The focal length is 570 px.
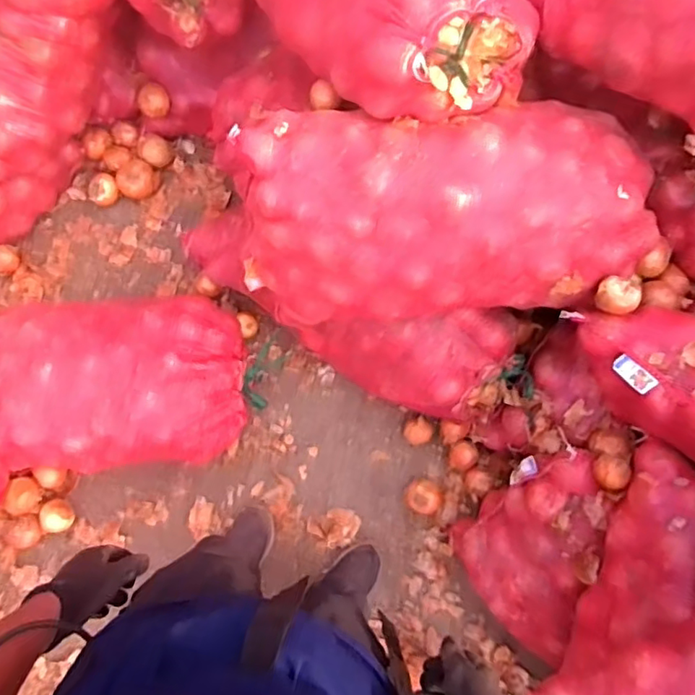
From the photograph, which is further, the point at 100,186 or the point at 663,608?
the point at 100,186

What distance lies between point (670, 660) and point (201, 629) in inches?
28.23

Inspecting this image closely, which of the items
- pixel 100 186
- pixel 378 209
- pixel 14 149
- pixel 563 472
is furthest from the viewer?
pixel 100 186

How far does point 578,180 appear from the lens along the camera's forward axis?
0.992 meters

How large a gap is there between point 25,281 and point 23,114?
0.431m

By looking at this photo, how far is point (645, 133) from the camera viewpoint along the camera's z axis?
121.9 cm

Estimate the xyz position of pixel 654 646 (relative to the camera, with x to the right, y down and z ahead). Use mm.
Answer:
(469, 458, 871)

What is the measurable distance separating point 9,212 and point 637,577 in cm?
161.1

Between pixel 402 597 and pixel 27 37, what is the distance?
1.541 meters

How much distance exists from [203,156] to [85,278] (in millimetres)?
472

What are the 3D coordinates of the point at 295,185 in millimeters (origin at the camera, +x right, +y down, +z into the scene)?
(-94, -291, 1020)

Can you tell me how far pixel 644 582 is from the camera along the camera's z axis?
1027 mm

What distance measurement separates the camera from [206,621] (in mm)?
476

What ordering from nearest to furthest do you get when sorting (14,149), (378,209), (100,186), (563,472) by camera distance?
(378,209), (563,472), (14,149), (100,186)

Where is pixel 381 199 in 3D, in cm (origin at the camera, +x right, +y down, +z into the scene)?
(6.0, -25.7, 99.2)

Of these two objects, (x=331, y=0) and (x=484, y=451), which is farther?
(x=484, y=451)

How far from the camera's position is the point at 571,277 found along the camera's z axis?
108.1 cm

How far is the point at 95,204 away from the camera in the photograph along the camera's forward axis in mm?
1568

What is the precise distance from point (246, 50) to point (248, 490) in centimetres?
111.4

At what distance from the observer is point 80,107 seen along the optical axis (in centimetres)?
138.9

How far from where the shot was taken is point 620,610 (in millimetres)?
1039

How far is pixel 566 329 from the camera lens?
1.331m
